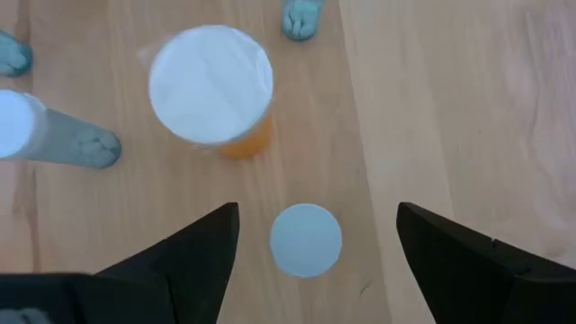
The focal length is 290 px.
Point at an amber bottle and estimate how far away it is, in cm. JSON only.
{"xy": [209, 85], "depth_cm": 10.2}
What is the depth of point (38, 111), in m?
0.11
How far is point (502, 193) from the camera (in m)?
0.17
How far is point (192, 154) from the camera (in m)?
0.17
